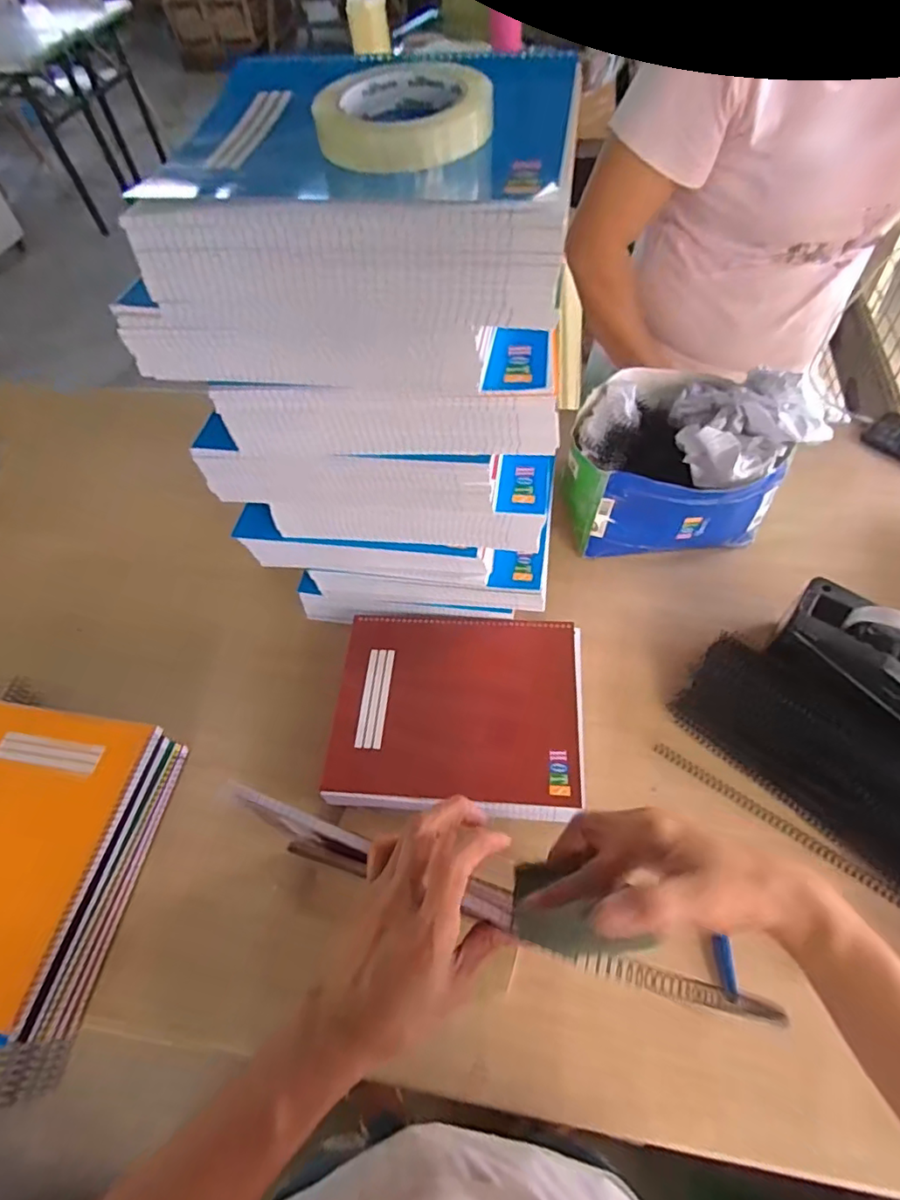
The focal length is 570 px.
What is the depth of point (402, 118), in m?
0.33
